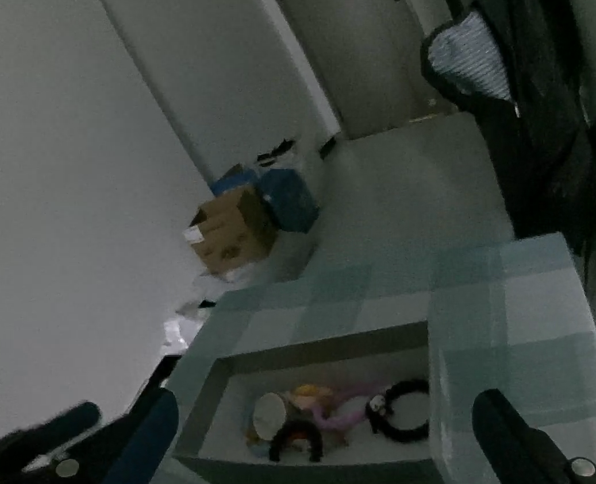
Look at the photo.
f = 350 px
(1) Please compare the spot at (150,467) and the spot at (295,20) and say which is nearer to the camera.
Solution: the spot at (150,467)
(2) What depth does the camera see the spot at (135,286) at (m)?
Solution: 1.10 meters
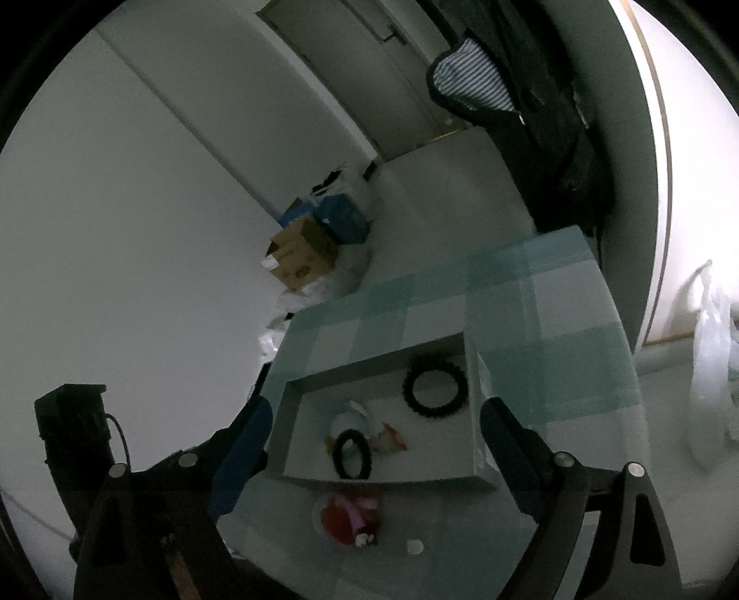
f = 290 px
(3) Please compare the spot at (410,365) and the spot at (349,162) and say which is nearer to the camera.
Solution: the spot at (410,365)
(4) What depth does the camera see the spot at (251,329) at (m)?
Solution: 1.14 meters
